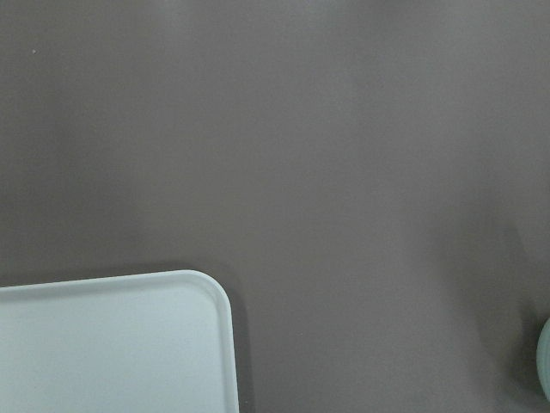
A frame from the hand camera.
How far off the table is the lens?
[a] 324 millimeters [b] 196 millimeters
a
